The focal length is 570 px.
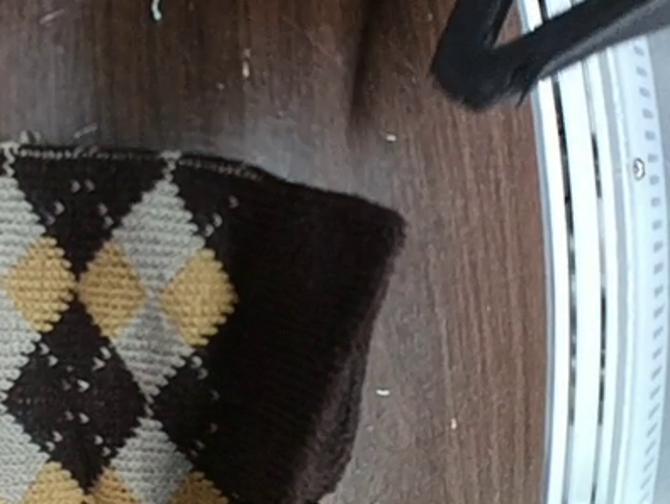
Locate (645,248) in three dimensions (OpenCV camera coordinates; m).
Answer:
(0.152, -0.001, 0.252)

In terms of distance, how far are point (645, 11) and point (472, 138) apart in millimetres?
69

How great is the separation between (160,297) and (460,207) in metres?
0.098

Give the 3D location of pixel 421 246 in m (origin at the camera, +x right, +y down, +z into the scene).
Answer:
(0.023, -0.001, 0.151)

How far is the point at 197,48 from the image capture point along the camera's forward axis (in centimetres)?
10.9

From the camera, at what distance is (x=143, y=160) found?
3.62 inches

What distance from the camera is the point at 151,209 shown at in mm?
91

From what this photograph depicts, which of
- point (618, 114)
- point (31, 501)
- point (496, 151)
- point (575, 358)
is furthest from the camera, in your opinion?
point (618, 114)

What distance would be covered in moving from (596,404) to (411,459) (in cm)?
12.0

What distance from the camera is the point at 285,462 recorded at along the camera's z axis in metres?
0.086

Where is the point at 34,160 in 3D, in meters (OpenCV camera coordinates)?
(-0.048, -0.015, 0.083)

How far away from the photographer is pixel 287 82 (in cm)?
12.3

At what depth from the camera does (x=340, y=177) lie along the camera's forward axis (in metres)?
0.133

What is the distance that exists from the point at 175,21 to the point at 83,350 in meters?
0.066

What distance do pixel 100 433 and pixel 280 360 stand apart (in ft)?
0.109

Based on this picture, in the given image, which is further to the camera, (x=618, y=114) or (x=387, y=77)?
(x=618, y=114)

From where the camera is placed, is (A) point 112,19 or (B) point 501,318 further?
(B) point 501,318

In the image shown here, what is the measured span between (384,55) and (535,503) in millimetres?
172

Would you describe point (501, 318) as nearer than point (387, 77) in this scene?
No

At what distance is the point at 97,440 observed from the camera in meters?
0.087

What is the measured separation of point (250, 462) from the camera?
89 millimetres

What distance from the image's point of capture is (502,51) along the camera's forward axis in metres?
0.117

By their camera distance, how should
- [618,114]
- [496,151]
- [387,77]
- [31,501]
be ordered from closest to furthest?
[31,501], [387,77], [496,151], [618,114]
